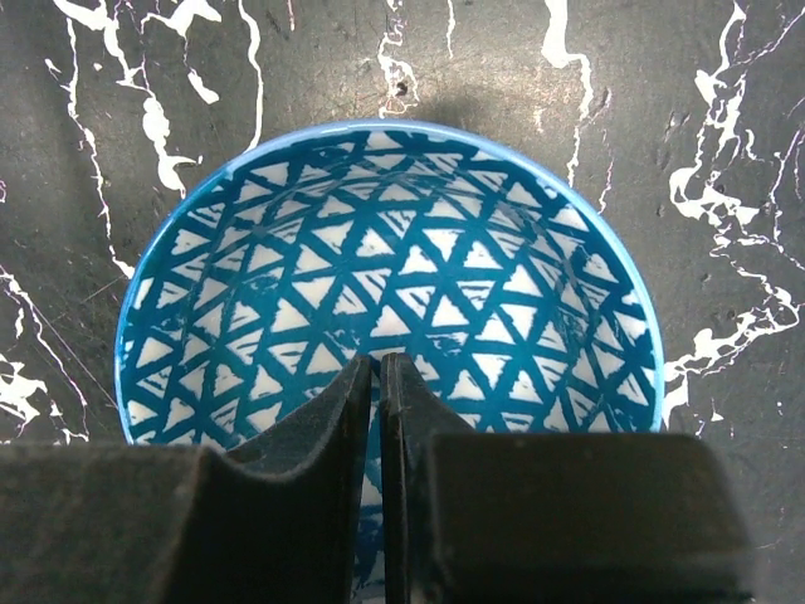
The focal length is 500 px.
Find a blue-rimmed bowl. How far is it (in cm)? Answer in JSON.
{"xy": [375, 238], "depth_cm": 13.6}
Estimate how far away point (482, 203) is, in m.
0.114
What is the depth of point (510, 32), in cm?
14.6
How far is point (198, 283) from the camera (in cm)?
11.4
